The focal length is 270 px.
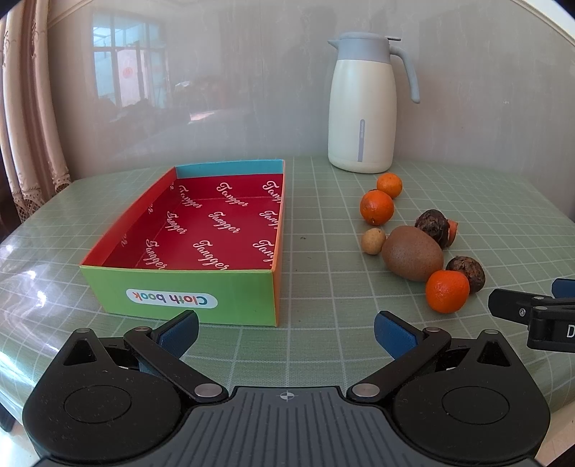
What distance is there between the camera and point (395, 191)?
1.207ft

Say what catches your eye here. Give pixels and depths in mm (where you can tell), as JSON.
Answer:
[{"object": "empty cardboard box", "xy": [179, 293], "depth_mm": 183}, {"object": "small tan fruit", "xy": [373, 241], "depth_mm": 262}, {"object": "kiwi", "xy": [412, 257], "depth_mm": 218}, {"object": "white thermos jug", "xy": [363, 104], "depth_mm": 399}, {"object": "curtain", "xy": [21, 125]}]

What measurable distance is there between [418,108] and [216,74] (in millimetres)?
452

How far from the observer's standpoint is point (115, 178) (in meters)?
0.528

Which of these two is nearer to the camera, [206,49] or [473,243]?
[473,243]

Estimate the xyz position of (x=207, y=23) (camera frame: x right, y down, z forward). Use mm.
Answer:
(-174, -488, 410)

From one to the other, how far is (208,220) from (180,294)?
172mm

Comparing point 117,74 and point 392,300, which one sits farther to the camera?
point 117,74

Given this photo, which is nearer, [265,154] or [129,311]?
[129,311]

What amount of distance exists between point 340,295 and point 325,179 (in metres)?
0.270

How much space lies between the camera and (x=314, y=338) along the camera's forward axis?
0.636 feet

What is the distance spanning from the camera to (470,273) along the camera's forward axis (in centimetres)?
20.9

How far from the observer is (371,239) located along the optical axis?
26.3 cm

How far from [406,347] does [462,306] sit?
6.24 inches

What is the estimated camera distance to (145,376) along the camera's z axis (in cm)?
6.1

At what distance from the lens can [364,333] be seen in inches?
7.68

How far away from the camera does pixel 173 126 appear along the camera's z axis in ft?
1.797

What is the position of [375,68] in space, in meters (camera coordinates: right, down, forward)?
(0.149, -0.304, 0.364)
